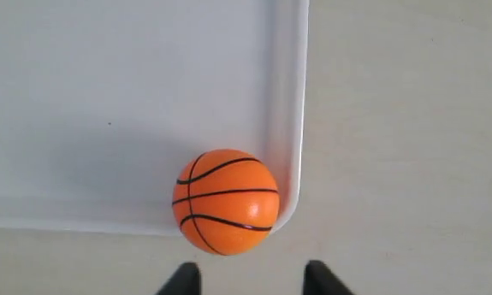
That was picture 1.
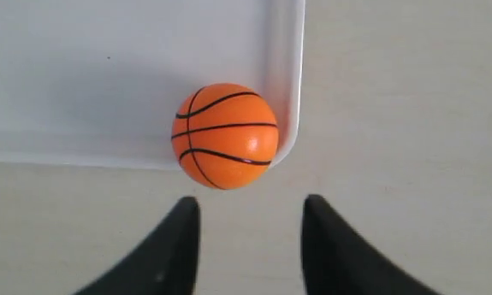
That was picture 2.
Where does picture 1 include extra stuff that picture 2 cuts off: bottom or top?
Top
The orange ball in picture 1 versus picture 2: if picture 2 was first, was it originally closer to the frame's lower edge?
No
